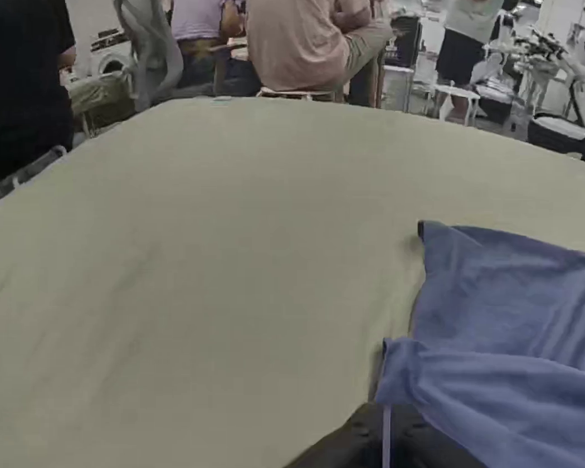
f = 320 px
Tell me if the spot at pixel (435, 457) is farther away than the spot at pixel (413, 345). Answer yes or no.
no

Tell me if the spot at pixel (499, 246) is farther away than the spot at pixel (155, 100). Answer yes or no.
no

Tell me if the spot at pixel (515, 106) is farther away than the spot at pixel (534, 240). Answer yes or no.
yes

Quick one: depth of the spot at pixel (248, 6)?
40.9 inches

